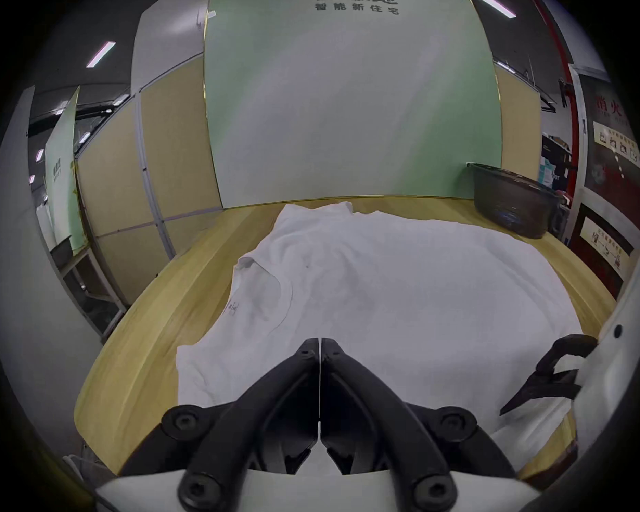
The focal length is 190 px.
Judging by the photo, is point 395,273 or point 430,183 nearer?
point 395,273

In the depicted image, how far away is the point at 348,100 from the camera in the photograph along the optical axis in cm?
48.1

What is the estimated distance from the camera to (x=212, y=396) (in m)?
0.14

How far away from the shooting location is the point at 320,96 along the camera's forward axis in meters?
0.48

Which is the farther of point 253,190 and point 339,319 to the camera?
point 253,190

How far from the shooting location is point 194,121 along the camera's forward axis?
0.50m

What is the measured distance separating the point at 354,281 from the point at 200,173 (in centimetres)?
70.0

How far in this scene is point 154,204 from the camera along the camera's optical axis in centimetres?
66.8

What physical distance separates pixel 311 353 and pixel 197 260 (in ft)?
1.30

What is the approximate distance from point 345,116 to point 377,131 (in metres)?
0.11

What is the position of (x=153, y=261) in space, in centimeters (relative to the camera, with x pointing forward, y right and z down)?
(83.6, -94.1, 3.2)

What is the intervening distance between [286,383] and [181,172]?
33.59 inches

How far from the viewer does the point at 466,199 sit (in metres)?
0.61

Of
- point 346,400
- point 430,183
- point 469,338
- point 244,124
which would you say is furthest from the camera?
point 430,183

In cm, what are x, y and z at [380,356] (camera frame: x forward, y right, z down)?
(17.8, 6.3, 10.4)

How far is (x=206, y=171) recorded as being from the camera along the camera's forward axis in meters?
0.60

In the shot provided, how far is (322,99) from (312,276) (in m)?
0.56

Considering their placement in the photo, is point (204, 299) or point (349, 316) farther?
point (204, 299)

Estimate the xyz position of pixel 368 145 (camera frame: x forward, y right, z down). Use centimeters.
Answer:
(55.4, 15.6, -35.9)

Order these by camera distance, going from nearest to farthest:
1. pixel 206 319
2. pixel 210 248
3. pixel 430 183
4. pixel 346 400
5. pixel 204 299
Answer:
1. pixel 346 400
2. pixel 206 319
3. pixel 204 299
4. pixel 210 248
5. pixel 430 183

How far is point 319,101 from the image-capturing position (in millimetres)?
487

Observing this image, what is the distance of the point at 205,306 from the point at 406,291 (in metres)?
0.29

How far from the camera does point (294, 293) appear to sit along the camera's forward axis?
0.869 ft
